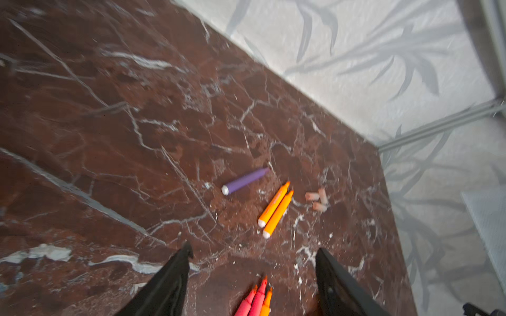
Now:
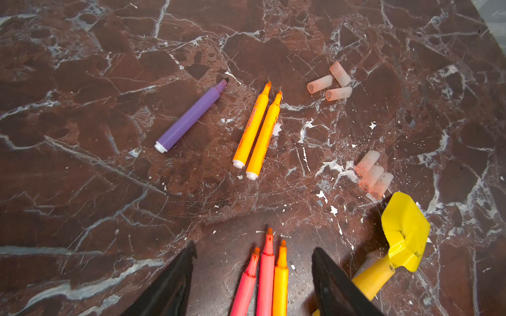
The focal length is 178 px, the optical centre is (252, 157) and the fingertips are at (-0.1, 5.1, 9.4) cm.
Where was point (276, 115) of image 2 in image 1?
[288, 203]
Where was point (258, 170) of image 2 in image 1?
[271, 233]
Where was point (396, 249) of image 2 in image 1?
out of view
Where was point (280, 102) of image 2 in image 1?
[291, 196]
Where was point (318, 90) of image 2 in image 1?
[310, 199]
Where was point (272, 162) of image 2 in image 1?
[277, 231]
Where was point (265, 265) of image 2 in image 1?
[258, 300]
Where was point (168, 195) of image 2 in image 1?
[216, 223]
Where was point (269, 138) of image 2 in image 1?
[281, 215]
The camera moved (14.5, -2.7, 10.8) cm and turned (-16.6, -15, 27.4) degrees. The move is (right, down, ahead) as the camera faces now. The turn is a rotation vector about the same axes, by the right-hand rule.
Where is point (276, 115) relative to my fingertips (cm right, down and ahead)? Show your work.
In image 1: (288, 203)
Lens distortion: small
With the camera's turn undone = (288, 203) rotated by (16.6, 15, -27.4) degrees = (345, 119)
Disparity in x = 345 - 276 = 69 px
Pixels from centre = 345 - 252 = 93 px
Depth = (focal length * move right - pixels from centre * move ahead) / disparity = (178 * 14.5 - 93 * 10.8) / 69 = (2581 - 1004.4) / 69 = 1576.6 / 69 = 22.8 cm
Right of the camera ~ 3.1 cm
Down from the camera ~ -5.0 cm
Offset = (right, down, depth) - fingertips = (3.1, -5.0, 22.8) - (-0.1, 5.1, 9.4) = (3.2, -10.1, 13.4) cm
Would the fingertips close on that exact spot? no
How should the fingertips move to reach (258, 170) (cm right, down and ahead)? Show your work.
In image 1: (271, 233)
Lens distortion: small
With the camera's turn undone = (271, 233) rotated by (16.6, 15, -27.4) degrees = (338, 154)
Disparity in x = 338 - 258 = 80 px
Pixels from centre = 338 - 252 = 86 px
Depth = (focal length * move right - pixels from centre * move ahead) / disparity = (178 * 14.5 - 86 * 10.8) / 80 = (2581 - 928.8) / 80 = 1652.2 / 80 = 20.7 cm
Right of the camera = (x - centre x) * depth / focal length = (258 - 252) * 20.7 / 178 = 0.7 cm
Down from the camera = (y - centre y) * depth / focal length = (170 - 157) * 20.7 / 178 = 1.5 cm
Offset = (right, down, depth) - fingertips = (0.7, 1.5, 20.7) - (-0.1, 5.1, 9.4) = (0.8, -3.6, 11.3) cm
Would the fingertips close on that exact spot? no
